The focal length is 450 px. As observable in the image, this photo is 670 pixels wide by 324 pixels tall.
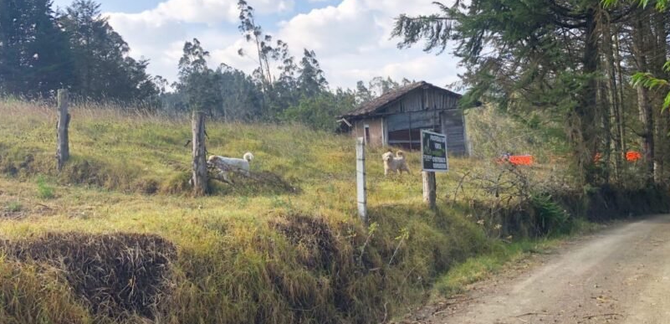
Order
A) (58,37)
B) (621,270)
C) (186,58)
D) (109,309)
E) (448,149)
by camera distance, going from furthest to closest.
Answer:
(186,58) > (58,37) > (448,149) > (621,270) > (109,309)

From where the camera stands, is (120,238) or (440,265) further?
(440,265)

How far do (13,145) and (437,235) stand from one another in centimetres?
948

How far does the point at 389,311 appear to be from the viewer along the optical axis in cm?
563

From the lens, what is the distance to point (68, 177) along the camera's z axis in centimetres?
943

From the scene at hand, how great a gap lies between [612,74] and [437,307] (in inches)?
434

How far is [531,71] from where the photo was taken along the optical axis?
40.0ft

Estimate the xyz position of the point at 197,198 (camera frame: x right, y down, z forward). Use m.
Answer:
(-2.52, 0.66, 8.43)

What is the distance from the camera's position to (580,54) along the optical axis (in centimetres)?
1279

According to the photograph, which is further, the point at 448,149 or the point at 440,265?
the point at 448,149

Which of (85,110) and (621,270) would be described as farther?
(85,110)

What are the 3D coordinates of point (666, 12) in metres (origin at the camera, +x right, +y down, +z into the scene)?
(9.60, -4.32, 12.94)

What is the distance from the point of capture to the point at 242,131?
19.0 meters

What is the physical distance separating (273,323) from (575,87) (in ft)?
33.2

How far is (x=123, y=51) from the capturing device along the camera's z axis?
142 ft

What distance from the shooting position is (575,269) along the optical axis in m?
6.83

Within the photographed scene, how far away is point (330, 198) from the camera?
770 cm

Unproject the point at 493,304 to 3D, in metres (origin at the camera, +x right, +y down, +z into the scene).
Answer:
(1.92, 1.72, 5.47)

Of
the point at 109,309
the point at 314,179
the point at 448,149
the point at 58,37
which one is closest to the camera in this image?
the point at 109,309

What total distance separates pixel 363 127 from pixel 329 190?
16600 mm

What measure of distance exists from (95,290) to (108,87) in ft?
105

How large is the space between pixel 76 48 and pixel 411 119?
75.9 feet

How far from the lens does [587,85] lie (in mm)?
11987
